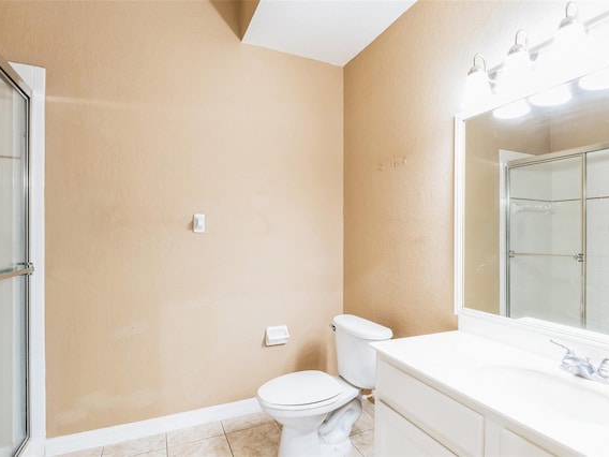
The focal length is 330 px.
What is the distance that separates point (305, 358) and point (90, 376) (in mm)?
1291

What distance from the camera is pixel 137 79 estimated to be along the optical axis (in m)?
1.93

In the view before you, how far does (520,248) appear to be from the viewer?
4.37ft

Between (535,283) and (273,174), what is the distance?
62.1 inches

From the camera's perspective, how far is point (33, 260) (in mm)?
1718

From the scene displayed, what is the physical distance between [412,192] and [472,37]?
29.2 inches

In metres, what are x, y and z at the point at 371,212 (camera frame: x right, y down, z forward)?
(0.43, -0.10, 2.14)

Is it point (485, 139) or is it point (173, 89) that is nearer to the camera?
point (485, 139)

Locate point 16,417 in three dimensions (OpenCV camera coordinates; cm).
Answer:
(-141, 93, 163)

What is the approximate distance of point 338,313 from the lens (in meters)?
2.46

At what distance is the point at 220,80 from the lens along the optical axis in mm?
2119

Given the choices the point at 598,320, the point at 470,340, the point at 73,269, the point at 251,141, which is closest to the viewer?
the point at 598,320

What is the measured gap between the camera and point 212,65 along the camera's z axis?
210 centimetres

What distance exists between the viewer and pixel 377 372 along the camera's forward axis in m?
1.29

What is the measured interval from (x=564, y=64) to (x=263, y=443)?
221 centimetres

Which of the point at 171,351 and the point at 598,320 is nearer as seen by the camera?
the point at 598,320

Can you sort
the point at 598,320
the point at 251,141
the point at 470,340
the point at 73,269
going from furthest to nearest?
the point at 251,141 > the point at 73,269 > the point at 470,340 > the point at 598,320

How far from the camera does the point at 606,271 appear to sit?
105 centimetres

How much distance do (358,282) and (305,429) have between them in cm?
96

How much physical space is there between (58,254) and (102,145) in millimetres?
636

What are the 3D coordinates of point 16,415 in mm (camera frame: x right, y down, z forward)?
(-1411, 917, 1631)

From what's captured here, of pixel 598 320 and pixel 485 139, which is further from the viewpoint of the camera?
pixel 485 139

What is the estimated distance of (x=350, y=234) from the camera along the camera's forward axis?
7.83 ft
